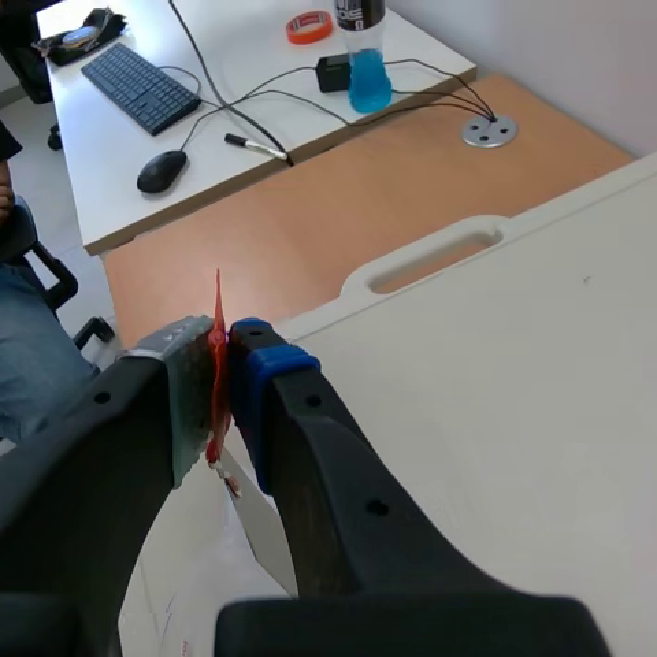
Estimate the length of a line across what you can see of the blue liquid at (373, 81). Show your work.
Physical size ≈ 6.1 cm
Edges: (351, 81), (389, 81)
Size in the image = 389 - 351 = 38 px
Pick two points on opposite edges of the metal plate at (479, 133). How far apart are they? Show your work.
Physical size ≈ 7.5 cm
Edges: (461, 132), (516, 132)
Size in the image = 516 - 461 = 55 px
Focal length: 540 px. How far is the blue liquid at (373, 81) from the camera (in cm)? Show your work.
Depth = focal length × physical size / size in the image = 540 × 6.1 / 38 = 86.7 cm
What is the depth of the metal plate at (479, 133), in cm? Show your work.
Depth = focal length × physical size / size in the image = 540 × 7.5 / 55 = 73.6 cm
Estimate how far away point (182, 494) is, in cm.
32.5
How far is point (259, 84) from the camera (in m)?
0.993
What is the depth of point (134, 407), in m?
0.089
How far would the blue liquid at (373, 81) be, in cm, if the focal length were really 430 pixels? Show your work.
Depth = focal length × physical size / size in the image = 430 × 6.1 / 38 = 69.0 cm
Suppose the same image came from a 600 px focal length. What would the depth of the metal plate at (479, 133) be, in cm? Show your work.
Depth = focal length × physical size / size in the image = 600 × 7.5 / 55 = 81.8 cm
